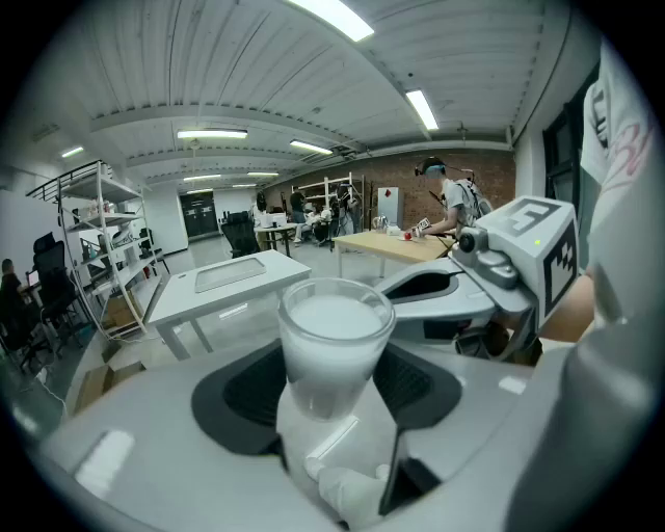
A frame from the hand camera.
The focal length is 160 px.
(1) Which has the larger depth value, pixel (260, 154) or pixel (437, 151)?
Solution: Pixel (260, 154) lies farther out.
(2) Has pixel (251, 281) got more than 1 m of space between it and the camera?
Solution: Nope
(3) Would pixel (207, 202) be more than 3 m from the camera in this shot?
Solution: Yep
